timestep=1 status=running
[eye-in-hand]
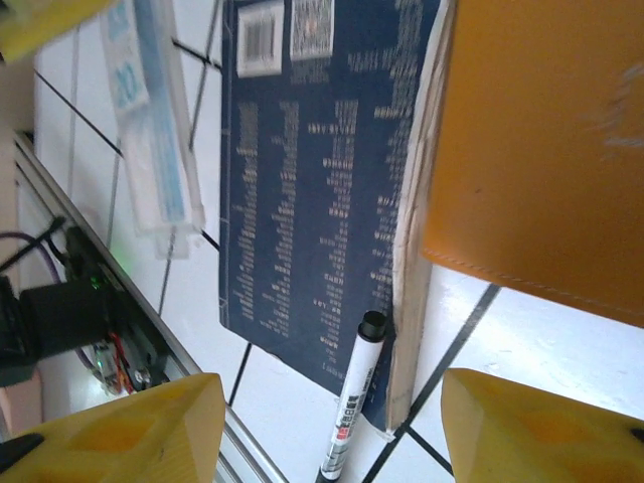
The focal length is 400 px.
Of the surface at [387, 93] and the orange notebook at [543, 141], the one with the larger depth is the surface at [387, 93].
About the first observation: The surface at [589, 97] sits 10 cm from the camera.
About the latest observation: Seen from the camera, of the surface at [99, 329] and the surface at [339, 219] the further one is the surface at [99, 329].
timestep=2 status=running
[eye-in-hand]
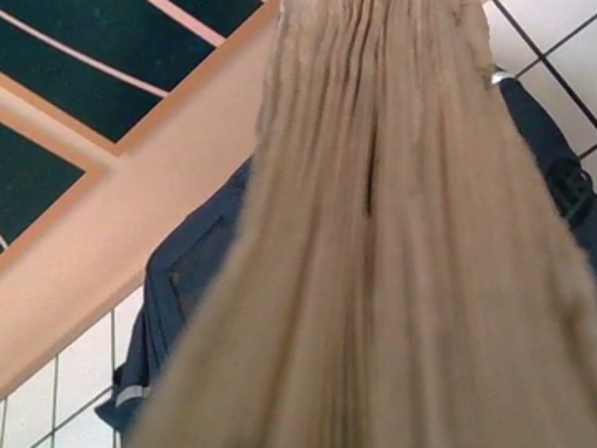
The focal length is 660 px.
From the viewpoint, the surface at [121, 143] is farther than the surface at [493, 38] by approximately 11 cm.
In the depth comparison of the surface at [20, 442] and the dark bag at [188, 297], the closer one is the dark bag at [188, 297].
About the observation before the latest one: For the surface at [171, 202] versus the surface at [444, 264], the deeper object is the surface at [171, 202].
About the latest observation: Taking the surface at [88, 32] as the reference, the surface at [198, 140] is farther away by 9 cm.
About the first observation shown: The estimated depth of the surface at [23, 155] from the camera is 50 cm.
